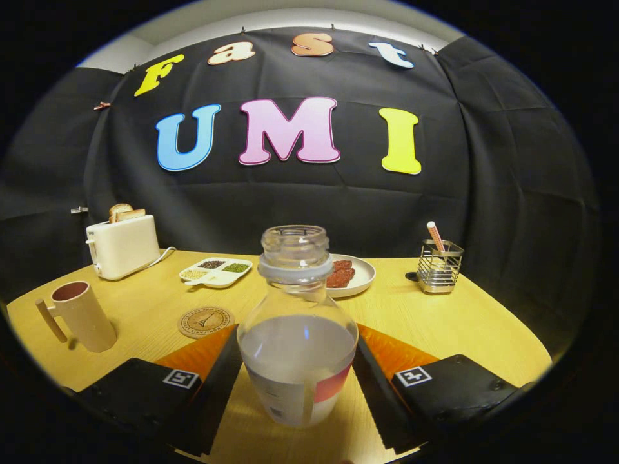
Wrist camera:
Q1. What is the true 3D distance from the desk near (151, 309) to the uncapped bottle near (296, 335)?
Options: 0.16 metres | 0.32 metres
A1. 0.32 metres

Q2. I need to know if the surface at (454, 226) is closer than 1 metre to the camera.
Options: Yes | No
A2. Yes

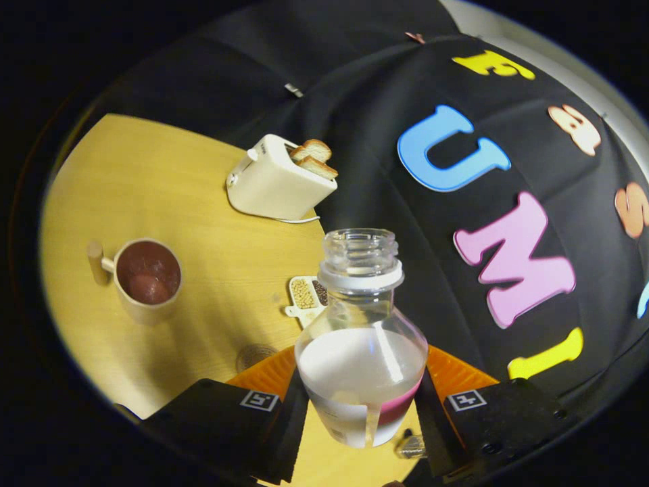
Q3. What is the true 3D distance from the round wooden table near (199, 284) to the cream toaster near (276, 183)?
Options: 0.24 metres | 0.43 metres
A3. 0.24 metres

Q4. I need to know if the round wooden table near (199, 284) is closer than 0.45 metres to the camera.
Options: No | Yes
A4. Yes

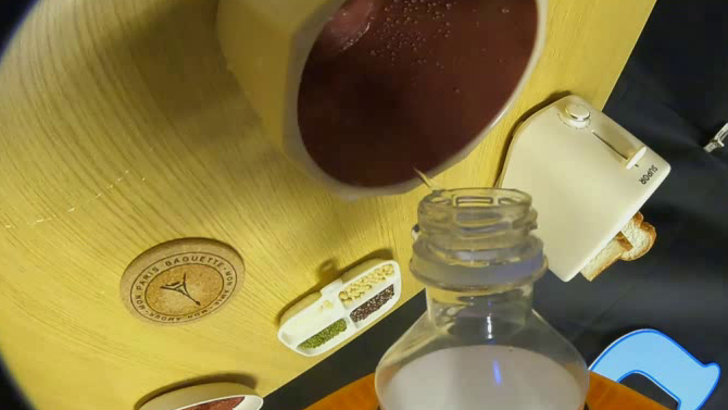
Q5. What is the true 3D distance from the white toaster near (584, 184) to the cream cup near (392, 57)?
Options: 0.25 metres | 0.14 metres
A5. 0.25 metres

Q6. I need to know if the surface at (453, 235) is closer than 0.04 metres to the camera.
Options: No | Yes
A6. No

